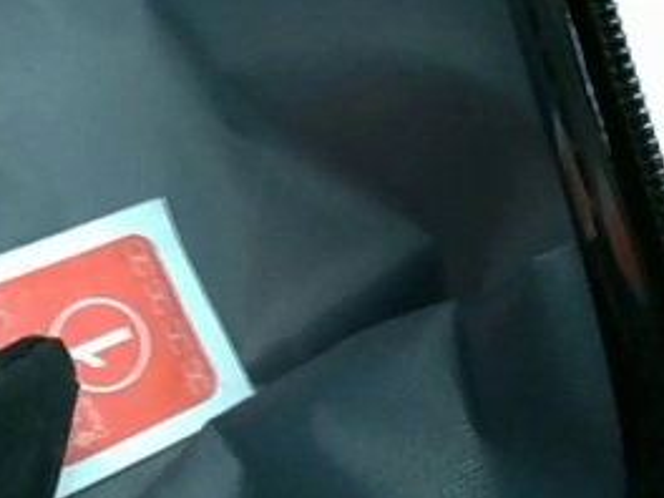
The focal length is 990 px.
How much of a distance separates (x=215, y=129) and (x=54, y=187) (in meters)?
0.04

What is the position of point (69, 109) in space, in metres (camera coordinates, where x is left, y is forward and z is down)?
(0.059, 0.227, -0.032)

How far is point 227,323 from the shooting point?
0.22m

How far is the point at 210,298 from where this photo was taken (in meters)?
0.23

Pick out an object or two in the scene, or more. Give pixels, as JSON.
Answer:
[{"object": "red-and-white sachet", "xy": [94, 345]}]

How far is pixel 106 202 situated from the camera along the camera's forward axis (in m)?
0.23

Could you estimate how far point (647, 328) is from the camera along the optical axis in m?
0.09

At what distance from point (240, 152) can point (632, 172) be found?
146 mm

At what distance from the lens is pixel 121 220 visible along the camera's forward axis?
0.23 m

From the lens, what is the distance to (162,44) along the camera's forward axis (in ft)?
0.75

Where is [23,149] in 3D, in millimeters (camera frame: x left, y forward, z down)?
(69, 224, -22)

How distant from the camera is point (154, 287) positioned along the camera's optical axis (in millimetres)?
224

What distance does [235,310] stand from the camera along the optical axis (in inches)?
8.79
